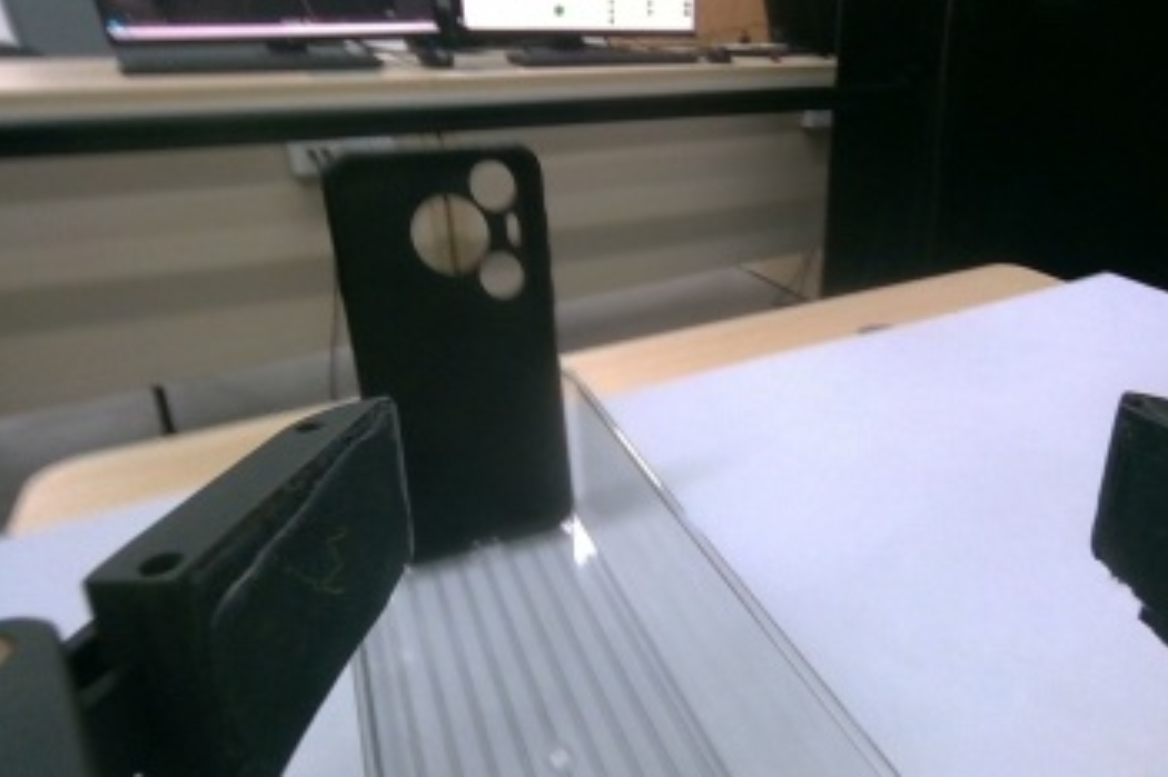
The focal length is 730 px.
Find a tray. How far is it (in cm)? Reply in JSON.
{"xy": [538, 661], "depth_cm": 26.4}
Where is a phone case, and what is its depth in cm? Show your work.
Pixel: (445, 368)
Endpoints: (430, 150), (468, 548)
Size in pixels = sqrt((468 - 430)^2 + (548 - 150)^2) = 400 px
Actual size: about 16.7 cm
Distance from the camera = focal length * actual size / size in pixels = 730 * 16.7 / 400 = 30.5 cm
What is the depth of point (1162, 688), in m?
0.26
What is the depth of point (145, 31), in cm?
138.9
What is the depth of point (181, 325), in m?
1.29
